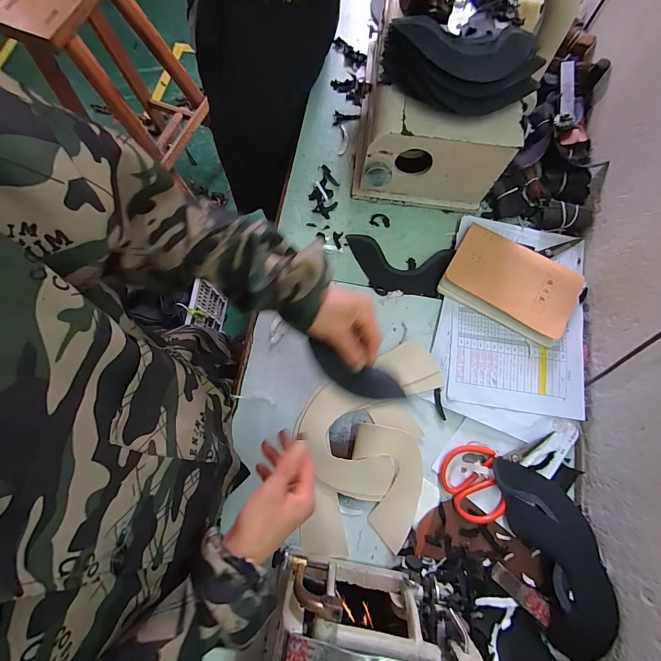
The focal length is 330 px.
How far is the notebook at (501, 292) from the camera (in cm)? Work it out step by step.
Opposite edges: (453, 256), (571, 315)
Actual size: about 22.4 cm
Size in the image = sqrt((571 - 453)^2 + (315 - 256)^2) = 132 px
Depth = focal length * actual size / size in the image = 330 * 22.4 / 132 = 56.0 cm
